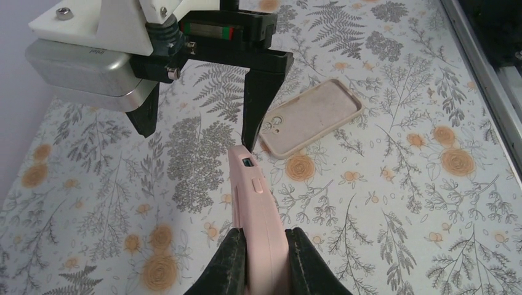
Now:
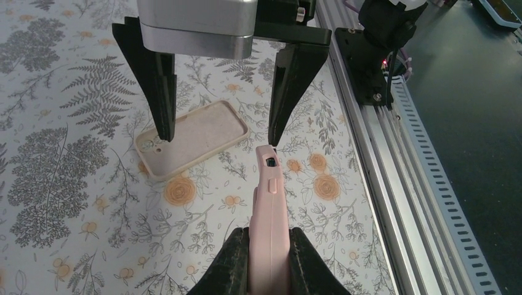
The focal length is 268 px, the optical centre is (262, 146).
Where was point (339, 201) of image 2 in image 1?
[475, 178]
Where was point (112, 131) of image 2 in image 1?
[235, 117]
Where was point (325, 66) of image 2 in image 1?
[443, 29]
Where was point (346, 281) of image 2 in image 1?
[492, 265]
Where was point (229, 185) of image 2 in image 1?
[347, 161]
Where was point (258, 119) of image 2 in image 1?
[371, 95]
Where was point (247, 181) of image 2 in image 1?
[365, 157]
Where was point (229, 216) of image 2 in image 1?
[349, 191]
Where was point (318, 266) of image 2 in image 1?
on the gripper
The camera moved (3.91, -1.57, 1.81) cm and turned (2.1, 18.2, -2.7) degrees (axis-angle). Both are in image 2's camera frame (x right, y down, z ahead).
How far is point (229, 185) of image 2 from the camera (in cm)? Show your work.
Match in image 1: (347, 161)
Lens distortion: small
Without the rotation = (347, 161) rotated by (-2.1, -18.2, 2.7) degrees = (258, 172)
Parallax in x = 258 − 229 = 29 px
Pixels from centre = 258 − 262 = -4 px
Depth = (focal length × move right − pixels from centre × move ahead) ÷ parallax = (268 × 3.91 − (-4) × 1.81) ÷ 29 = (1047.88 − (-7.24)) ÷ 29 = 1055.12 ÷ 29 = 36.4 cm
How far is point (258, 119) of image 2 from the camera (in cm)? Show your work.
Match in image 1: (371, 95)
Lens distortion: small
Without the rotation = (371, 95) rotated by (-2.1, -18.2, 2.7) degrees = (282, 111)
Parallax in x = 282 − 258 = 24 px
Pixels from centre = 282 − 262 = 20 px
Depth = (focal length × move right − pixels from centre × move ahead) ÷ parallax = (268 × 3.91 − 20 × 1.81) ÷ 24 = (1047.88 − 36.2) ÷ 24 = 1011.68 ÷ 24 = 42.2 cm
